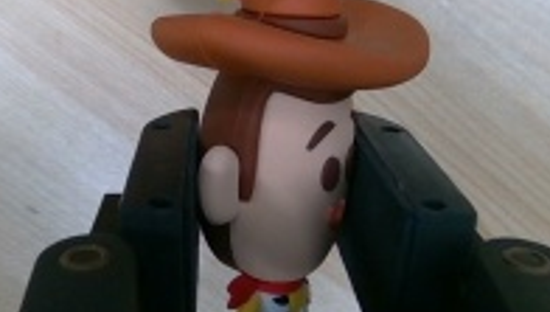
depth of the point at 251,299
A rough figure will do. I'd say 98mm.
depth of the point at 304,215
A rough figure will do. I'd say 93mm.
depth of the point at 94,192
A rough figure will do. I'd say 191mm.
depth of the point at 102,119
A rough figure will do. I'd say 187mm.
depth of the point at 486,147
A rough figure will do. I'd say 193mm.
